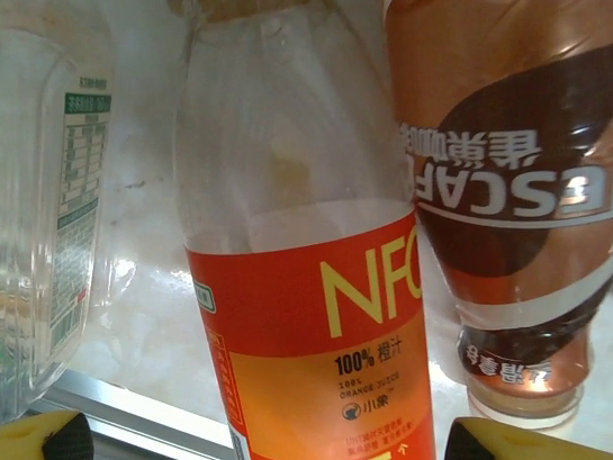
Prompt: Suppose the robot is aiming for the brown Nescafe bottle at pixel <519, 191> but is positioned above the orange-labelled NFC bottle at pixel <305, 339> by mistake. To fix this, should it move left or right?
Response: right

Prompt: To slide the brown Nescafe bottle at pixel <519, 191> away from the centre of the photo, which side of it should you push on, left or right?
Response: left

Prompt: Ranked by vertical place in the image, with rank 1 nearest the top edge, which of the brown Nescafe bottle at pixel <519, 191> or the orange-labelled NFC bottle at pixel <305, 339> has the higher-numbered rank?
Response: the orange-labelled NFC bottle

